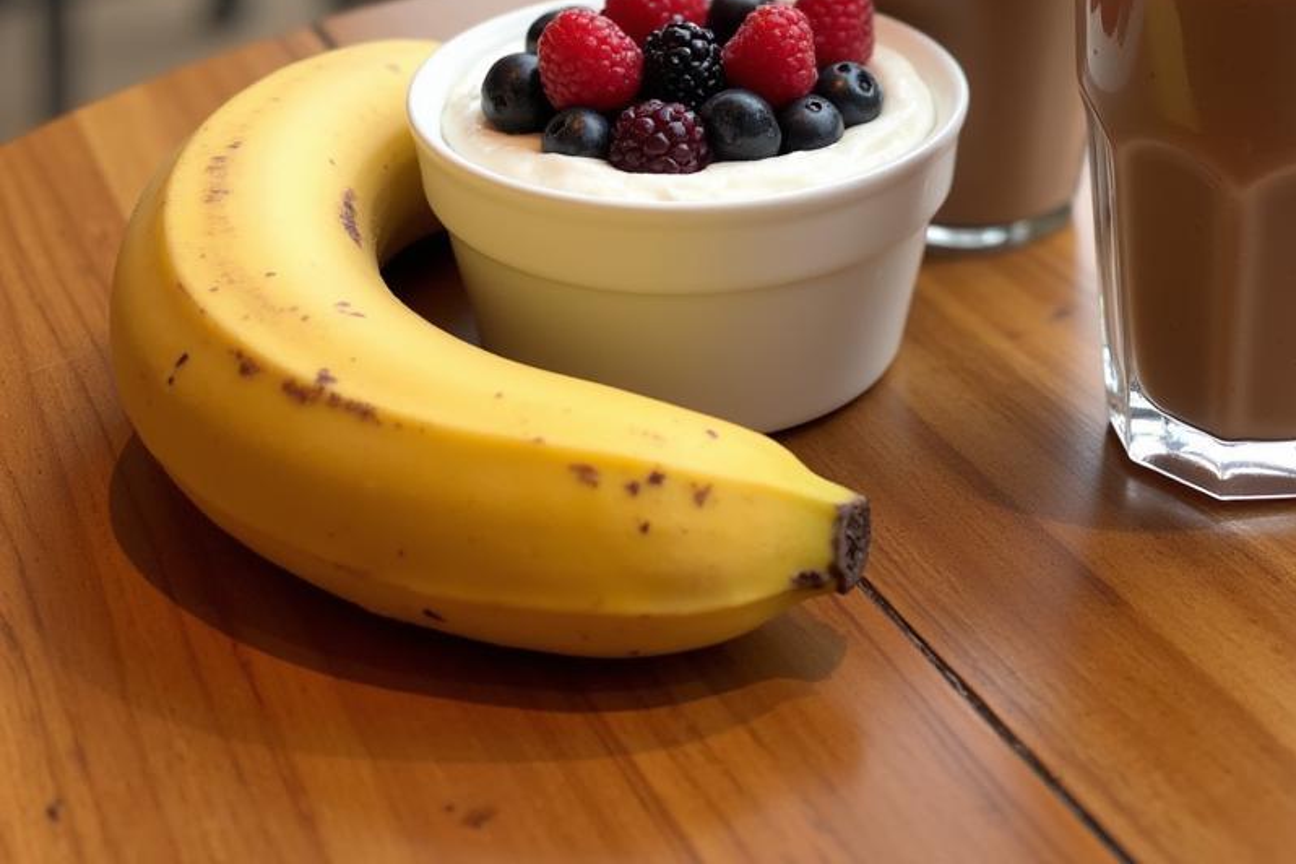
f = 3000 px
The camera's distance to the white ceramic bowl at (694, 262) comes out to 61.5 cm.
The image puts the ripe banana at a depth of 57.5 cm.
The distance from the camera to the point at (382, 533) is 56.6 cm.
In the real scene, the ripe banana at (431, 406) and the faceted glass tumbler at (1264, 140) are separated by 17.5 cm, point to point.
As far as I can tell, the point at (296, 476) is 57.3 cm from the camera.
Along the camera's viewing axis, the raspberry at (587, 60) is 62.9 cm out.
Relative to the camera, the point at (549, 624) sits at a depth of 56.3 cm.
